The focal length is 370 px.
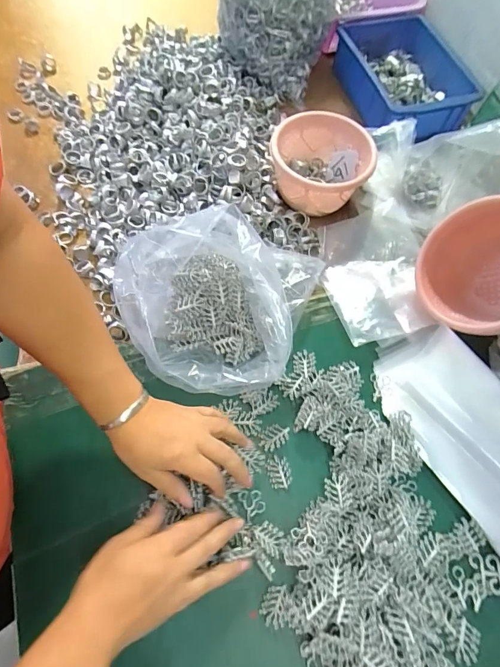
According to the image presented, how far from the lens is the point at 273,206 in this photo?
0.56 m

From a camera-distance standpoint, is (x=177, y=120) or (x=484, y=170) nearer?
(x=484, y=170)

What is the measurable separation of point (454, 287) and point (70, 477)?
542 mm

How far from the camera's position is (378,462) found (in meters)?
0.41

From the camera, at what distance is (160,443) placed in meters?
0.33

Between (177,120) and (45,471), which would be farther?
(177,120)

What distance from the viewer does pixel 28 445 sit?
0.40 meters

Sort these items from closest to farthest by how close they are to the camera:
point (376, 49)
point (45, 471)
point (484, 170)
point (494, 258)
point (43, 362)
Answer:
point (43, 362)
point (45, 471)
point (494, 258)
point (484, 170)
point (376, 49)

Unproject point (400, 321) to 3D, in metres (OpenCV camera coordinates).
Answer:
(0.193, -0.015, 0.473)

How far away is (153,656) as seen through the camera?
337 millimetres

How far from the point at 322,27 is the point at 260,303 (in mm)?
519

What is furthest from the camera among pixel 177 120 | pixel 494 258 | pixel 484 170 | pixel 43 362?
pixel 177 120

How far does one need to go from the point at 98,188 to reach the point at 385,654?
0.67 metres

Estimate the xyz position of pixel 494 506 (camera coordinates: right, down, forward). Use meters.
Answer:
(0.262, 0.186, 0.387)

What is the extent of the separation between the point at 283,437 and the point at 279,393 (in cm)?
5.2

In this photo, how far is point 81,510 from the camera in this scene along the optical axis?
0.38 m

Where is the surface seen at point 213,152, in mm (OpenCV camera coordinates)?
(-55, -266, 556)

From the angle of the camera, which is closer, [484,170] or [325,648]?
[325,648]

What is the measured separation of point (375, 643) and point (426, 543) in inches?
4.31

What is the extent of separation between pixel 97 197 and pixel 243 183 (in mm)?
221

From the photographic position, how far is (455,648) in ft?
1.16

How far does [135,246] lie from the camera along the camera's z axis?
0.38 m

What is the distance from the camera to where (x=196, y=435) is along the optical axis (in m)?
0.35
